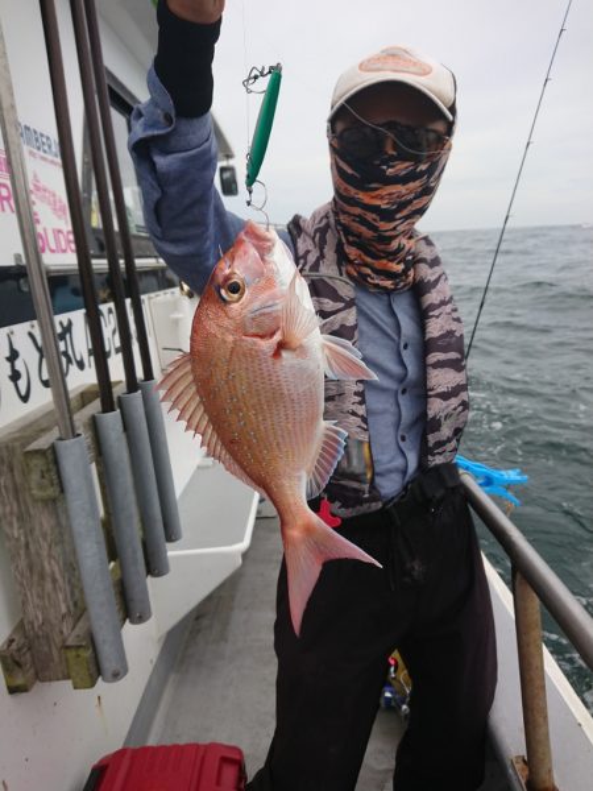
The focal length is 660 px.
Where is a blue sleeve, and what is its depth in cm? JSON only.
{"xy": [181, 187], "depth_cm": 88.7}
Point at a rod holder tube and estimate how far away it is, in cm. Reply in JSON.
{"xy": [91, 556], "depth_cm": 100.1}
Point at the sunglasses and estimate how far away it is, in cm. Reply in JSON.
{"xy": [394, 131], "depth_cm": 101.3}
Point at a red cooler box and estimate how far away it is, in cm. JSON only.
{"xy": [170, 769], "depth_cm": 121.1}
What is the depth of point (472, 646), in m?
1.177
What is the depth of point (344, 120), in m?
1.028
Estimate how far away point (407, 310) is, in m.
1.193
